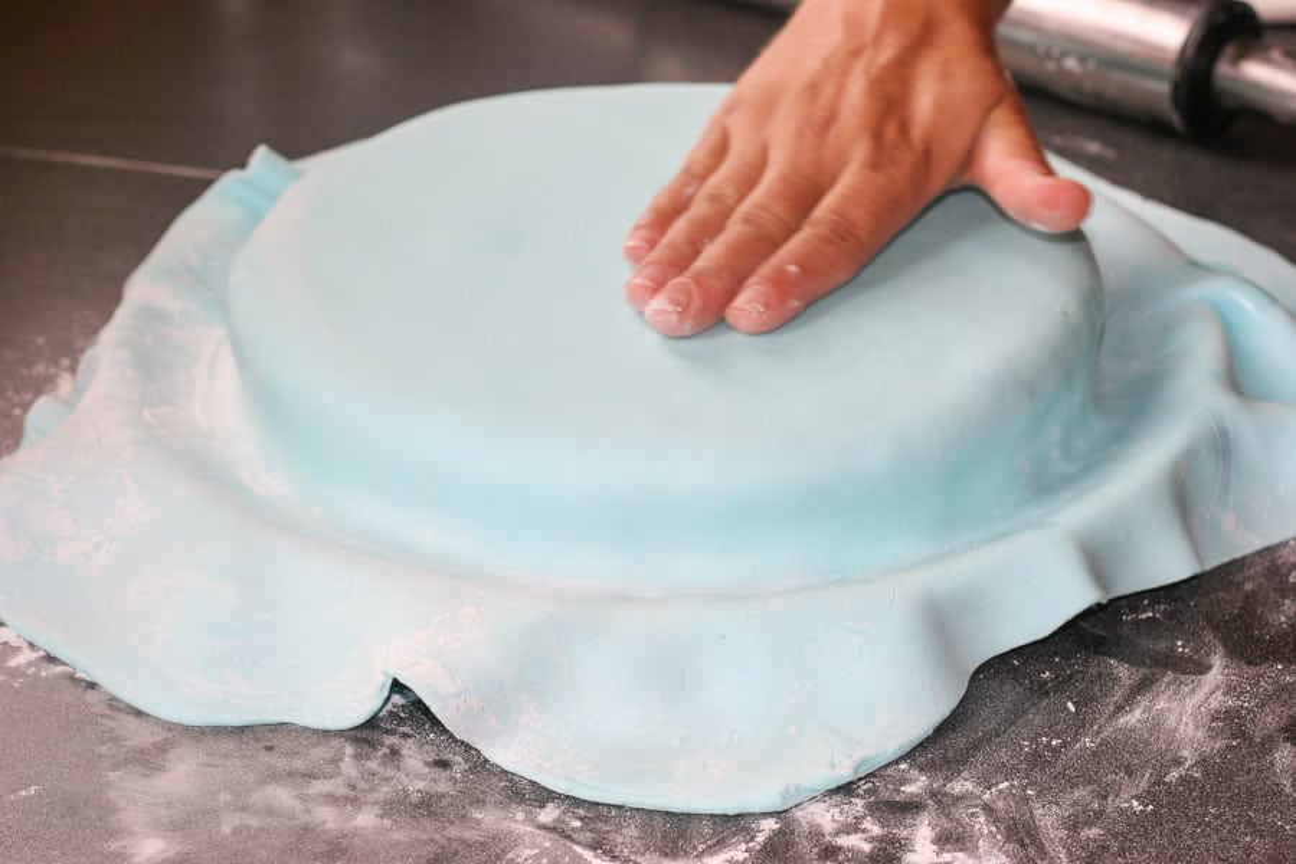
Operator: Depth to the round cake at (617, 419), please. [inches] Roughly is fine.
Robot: 27 inches
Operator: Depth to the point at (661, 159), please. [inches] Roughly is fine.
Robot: 32 inches
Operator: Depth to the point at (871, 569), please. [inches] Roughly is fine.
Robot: 28 inches
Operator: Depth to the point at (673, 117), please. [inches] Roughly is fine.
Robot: 33 inches
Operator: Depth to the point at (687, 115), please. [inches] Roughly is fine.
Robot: 33 inches
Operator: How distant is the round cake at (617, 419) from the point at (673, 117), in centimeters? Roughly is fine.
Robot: 20 centimeters
